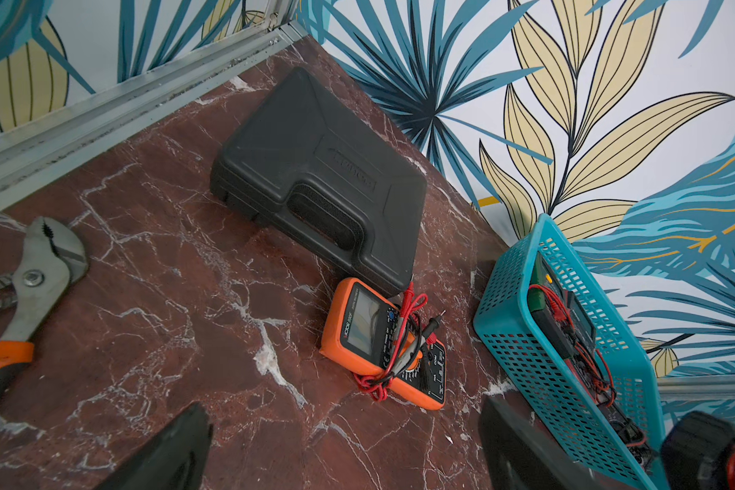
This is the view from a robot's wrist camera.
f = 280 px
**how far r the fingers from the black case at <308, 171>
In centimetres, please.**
23.7 cm

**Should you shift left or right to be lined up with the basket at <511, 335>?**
right

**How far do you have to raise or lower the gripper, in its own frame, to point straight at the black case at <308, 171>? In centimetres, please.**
up by 2.6 cm

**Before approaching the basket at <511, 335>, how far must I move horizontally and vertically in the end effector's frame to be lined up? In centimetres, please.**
right by 22.9 cm, then down by 18.5 cm

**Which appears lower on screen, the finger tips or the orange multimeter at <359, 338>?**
the finger tips

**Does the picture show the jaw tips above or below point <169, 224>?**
below

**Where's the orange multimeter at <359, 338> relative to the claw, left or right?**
right

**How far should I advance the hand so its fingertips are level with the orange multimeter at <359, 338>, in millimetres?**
150 mm

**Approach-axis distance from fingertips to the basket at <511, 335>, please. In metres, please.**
0.239 m

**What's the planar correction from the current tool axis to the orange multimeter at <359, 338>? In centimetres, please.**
right by 1.3 cm, then down by 10.8 cm

